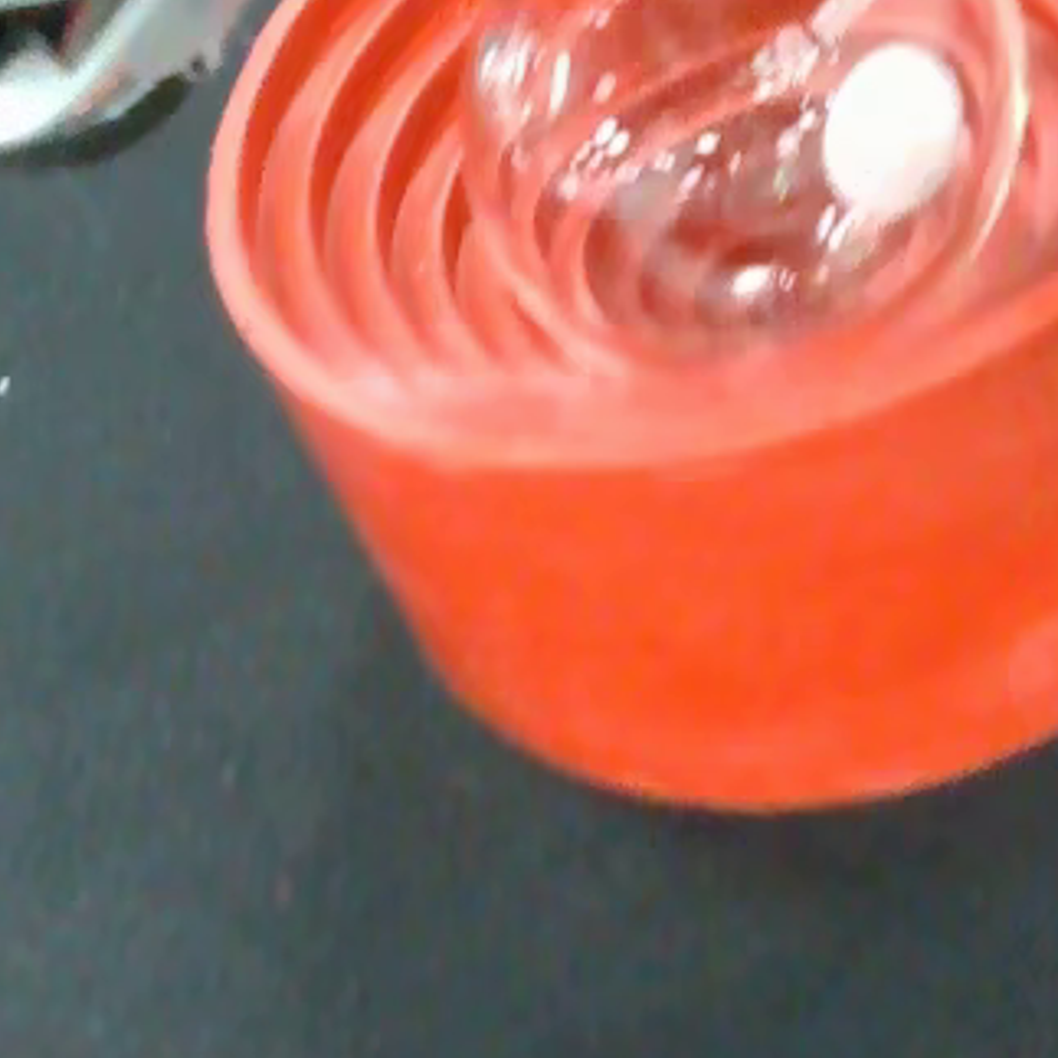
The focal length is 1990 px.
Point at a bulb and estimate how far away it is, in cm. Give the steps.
Position in the image: (748, 113)
Opposite edges: (466, 103), (1023, 103)
Size in the image = 1023 − 466 = 557 px
Actual size ≈ 4.7 cm
Depth = focal length × actual size ÷ size in the image = 1990 × 4.7 ÷ 557 = 16.8 cm
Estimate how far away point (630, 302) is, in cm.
17.0
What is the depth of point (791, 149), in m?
0.160
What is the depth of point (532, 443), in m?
0.152
